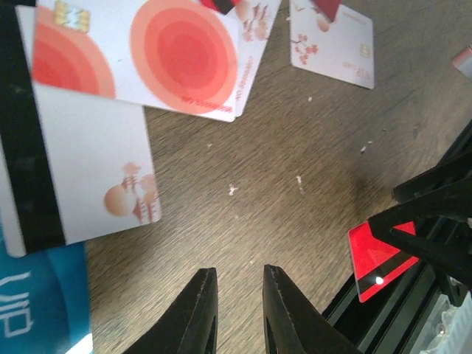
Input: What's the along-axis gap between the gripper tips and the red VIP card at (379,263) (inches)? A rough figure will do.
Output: Something like 4 inches.
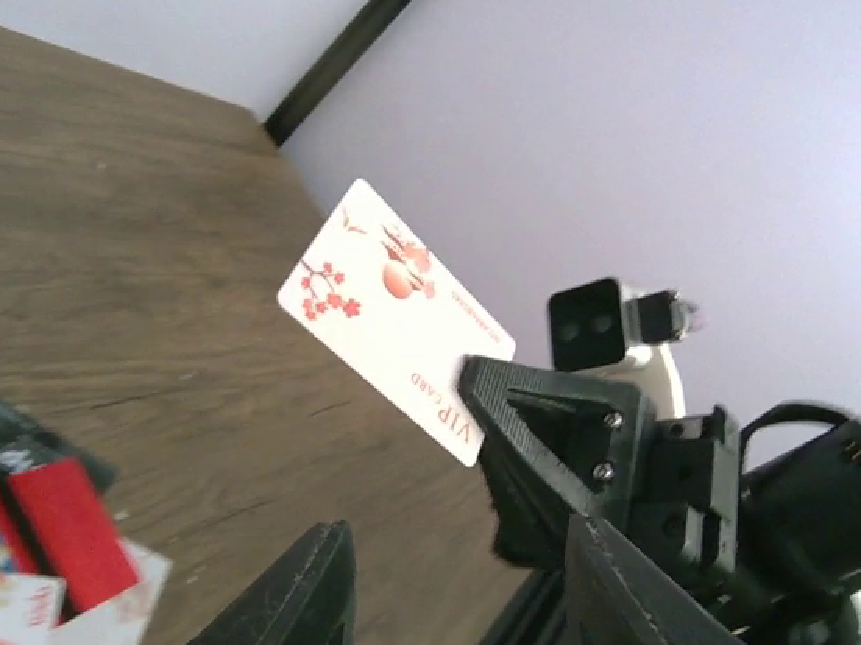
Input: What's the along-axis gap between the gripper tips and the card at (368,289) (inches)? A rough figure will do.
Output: Something like 4 inches.
